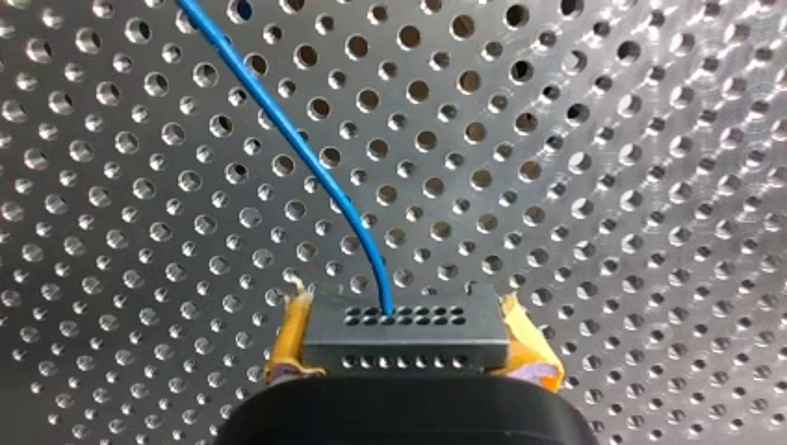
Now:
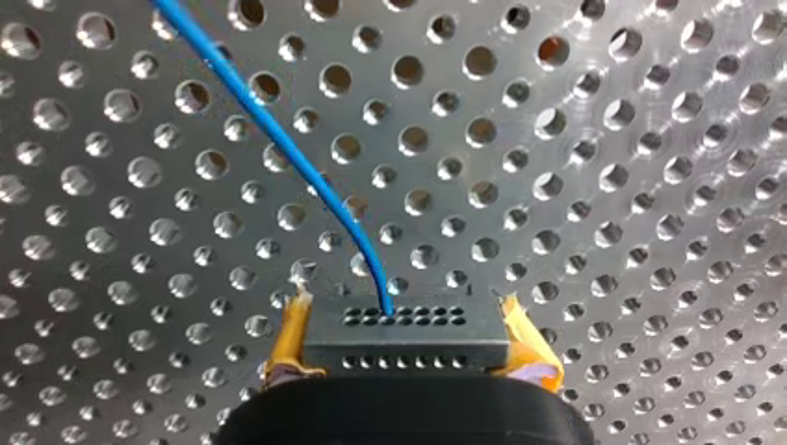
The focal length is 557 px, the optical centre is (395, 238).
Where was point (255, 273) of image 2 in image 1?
[324, 287]
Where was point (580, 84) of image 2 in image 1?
[551, 142]
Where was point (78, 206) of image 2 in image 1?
[205, 242]
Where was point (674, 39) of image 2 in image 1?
[615, 109]
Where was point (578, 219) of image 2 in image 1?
[560, 239]
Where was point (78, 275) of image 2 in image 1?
[201, 291]
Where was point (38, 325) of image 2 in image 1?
[170, 330]
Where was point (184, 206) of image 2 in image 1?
[276, 239]
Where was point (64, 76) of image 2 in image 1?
[200, 155]
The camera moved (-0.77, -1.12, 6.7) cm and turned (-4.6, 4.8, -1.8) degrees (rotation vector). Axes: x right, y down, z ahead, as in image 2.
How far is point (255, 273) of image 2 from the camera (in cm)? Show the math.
Same point in image 1: (324, 287)
Lens distortion: small
Without the rotation = (324, 287) rotated by (4.6, -4.8, 1.8) degrees = (275, 240)
Parallax in y = 240 - 273 = -33 px
Pixels from centre = 240 - 238 = 2 px
Depth = (focal length * move down - pixels from centre * move ahead) / parallax = (557 * (-1.12) - 2 * 6.7) / (-33) = (-623.84 - 13.4) / (-33) = -637.24 / (-33) = 19.3 cm
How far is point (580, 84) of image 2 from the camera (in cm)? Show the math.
Same point in image 1: (551, 142)
Lens distortion: small
Without the rotation = (551, 142) rotated by (4.6, -4.8, 1.8) degrees = (507, 102)
Parallax in x = 507 - 580 = -73 px
Pixels from centre = 507 - 395 = 112 px
Depth = (focal length * move right - pixels from centre * move ahead) / parallax = (557 * (-0.77) - 112 * 6.7) / (-73) = (-428.89 - 750.4) / (-73) = -1179.29 / (-73) = 16.2 cm
